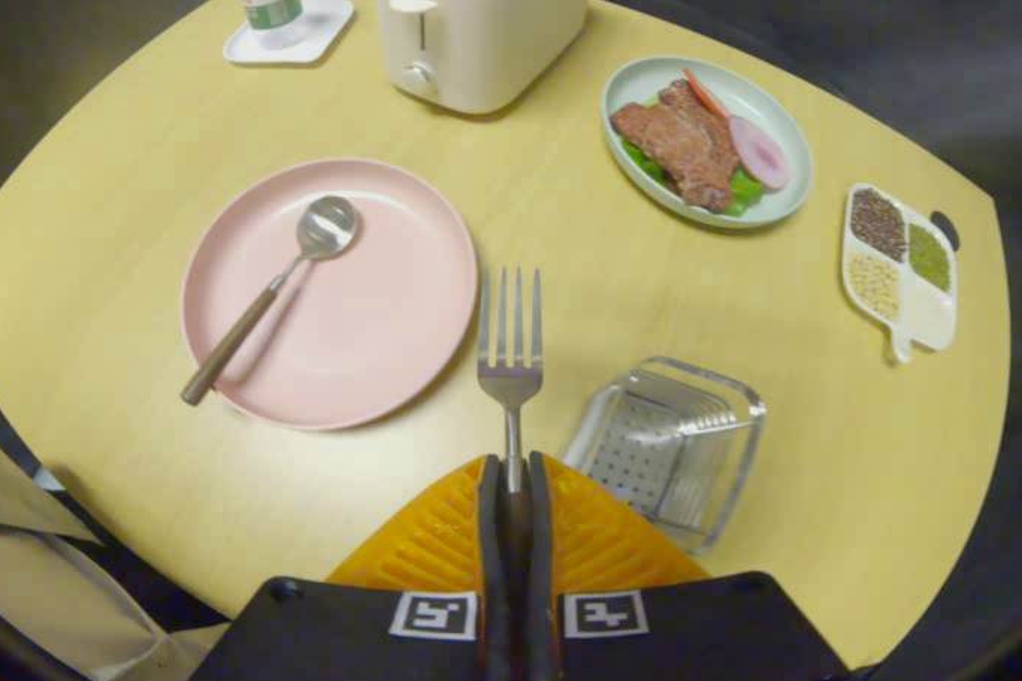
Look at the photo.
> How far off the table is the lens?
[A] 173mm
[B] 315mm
B
